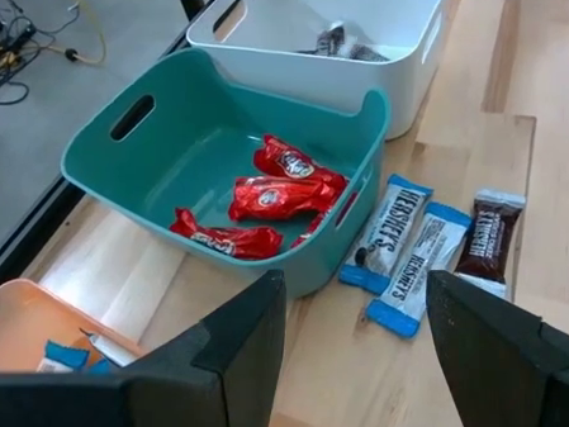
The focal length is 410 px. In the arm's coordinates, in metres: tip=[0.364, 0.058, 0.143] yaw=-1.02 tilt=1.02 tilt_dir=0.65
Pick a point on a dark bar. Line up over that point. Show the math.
Dark bar: at (493, 231)
Spot straight below the gripper: (384, 415)
Gap right in the picture ≈ 0.079 m
Gap up in the picture ≈ 0.103 m
Picture right, in the arm's axes = (cos(yaw), sin(yaw)) = (cos(-1.02), sin(-1.02)) = (0.523, -0.852)
Picture up, in the arm's axes = (-sin(yaw), cos(yaw)) = (0.852, 0.523)
Move = gap right × picture right + gap up × picture up = 0.079 × (0.523, -0.852) + 0.103 × (0.852, 0.523) = (0.129, -0.013) m
Target = tip + move = (0.364, 0.058) + (0.129, -0.013) = (0.493, 0.045) m
Distance to move = √(0.129² + (-0.013)²) = 0.130 m
Already lined up (within 0.02 m)? 0.130 ≥ 0.02, so no
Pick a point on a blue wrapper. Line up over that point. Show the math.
Blue wrapper: at (77, 351)
Spot straight below the gripper: (384, 415)
Gap right in the picture ≈ -0.185 m
Gap up in the picture ≈ 0.036 m
Picture right, in the arm's axes = (cos(yaw), sin(yaw)) = (cos(-1.02), sin(-1.02)) = (0.523, -0.852)
Picture up, in the arm's axes = (-sin(yaw), cos(yaw)) = (0.852, 0.523)
Move = gap right × picture right + gap up × picture up = -0.185 × (0.523, -0.852) + 0.036 × (0.852, 0.523) = (-0.066, 0.176) m
Target = tip + move = (0.364, 0.058) + (-0.066, 0.176) = (0.298, 0.234) m
Distance to move = √((-0.066)² + 0.176²) = 0.188 m
Already lined up (within 0.02 m)? 0.188 ≥ 0.02, so no
